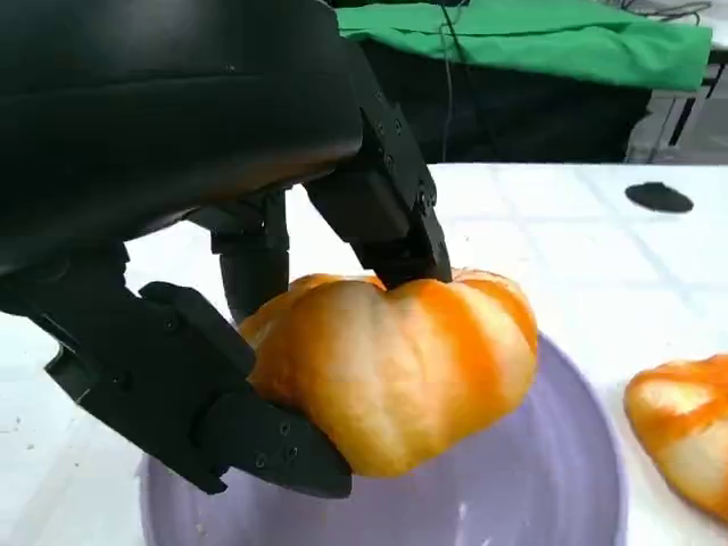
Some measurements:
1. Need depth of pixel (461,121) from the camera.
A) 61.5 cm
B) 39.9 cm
A)
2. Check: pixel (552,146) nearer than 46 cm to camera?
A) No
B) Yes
A)
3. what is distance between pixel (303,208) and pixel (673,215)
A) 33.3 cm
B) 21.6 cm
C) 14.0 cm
A)
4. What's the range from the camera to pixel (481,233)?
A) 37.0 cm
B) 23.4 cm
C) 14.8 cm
A)
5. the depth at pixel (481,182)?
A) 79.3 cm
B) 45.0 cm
B)
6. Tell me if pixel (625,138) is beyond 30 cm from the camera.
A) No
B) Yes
B)
